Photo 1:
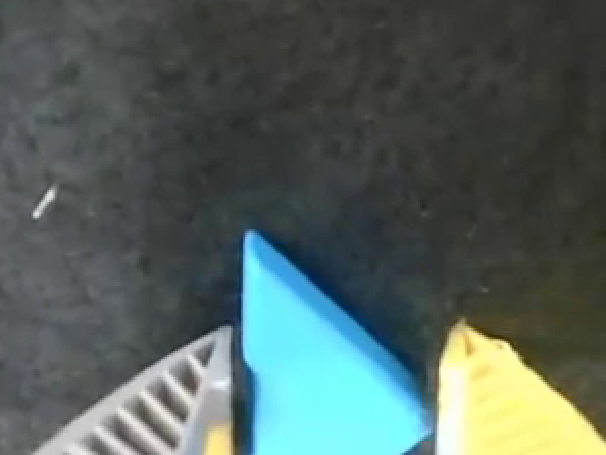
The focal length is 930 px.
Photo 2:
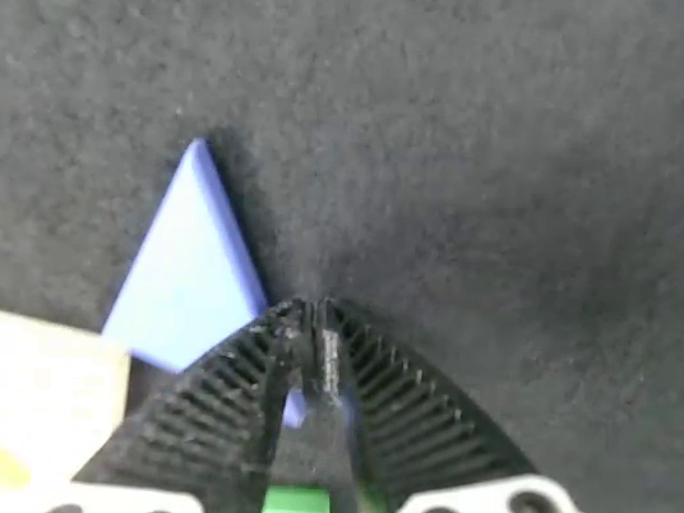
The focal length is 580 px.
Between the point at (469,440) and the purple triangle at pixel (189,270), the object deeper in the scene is the purple triangle at pixel (189,270).
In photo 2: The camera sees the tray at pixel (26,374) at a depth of thirteen centimetres.
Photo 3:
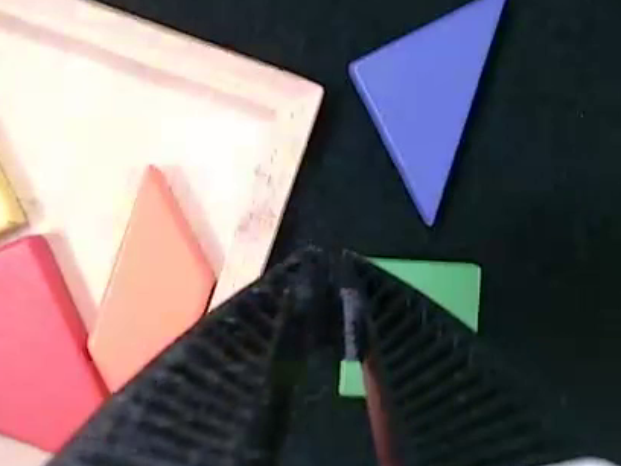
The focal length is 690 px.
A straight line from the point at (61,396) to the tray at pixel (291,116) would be nine centimetres long.
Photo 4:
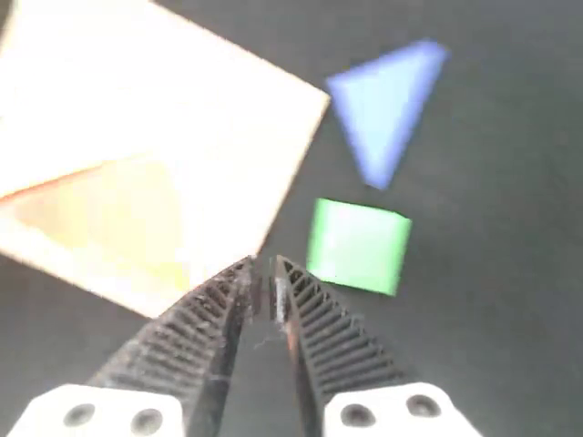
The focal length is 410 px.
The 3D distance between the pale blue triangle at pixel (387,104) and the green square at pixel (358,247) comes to six centimetres.
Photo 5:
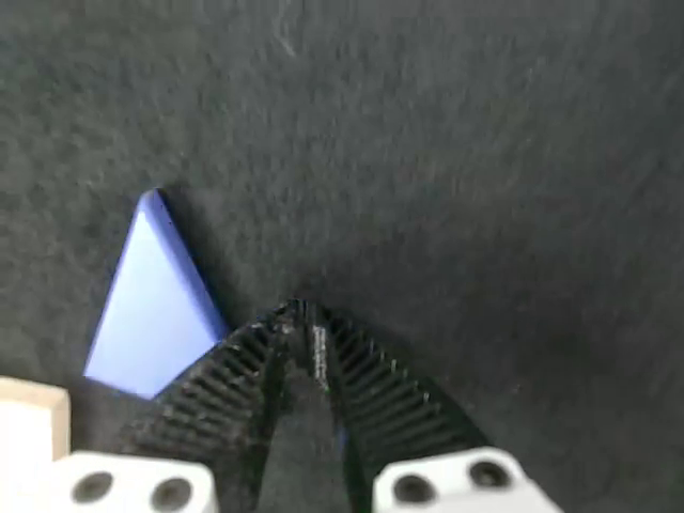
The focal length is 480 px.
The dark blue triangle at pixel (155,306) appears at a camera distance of eleven centimetres.
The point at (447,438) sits eight centimetres from the camera.
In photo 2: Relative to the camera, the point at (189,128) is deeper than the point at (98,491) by three centimetres.
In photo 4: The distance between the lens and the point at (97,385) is eight centimetres.
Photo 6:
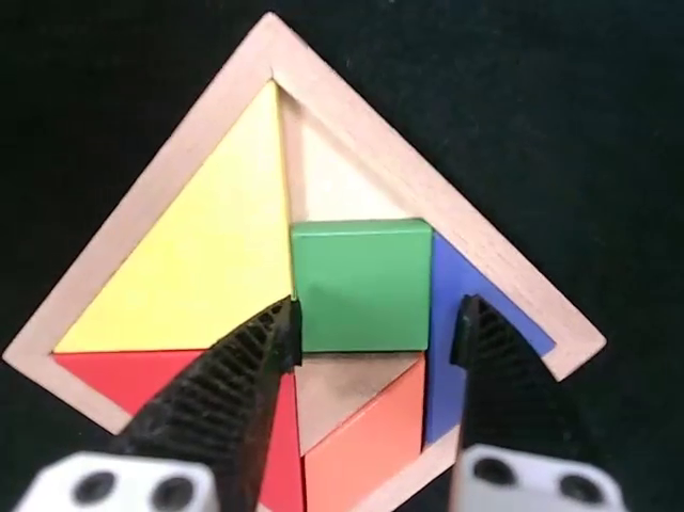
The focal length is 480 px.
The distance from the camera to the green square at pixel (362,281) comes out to thirteen centimetres.
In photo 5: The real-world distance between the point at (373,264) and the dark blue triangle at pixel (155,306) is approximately five centimetres.
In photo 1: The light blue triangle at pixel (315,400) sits eleven centimetres from the camera.
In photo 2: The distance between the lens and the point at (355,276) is twelve centimetres.
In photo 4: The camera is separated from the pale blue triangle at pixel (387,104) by eighteen centimetres.
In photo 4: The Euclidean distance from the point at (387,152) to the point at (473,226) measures six centimetres.
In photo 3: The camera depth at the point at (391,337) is eleven centimetres.
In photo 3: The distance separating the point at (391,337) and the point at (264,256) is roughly eight centimetres.
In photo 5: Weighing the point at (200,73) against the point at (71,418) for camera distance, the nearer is the point at (200,73).
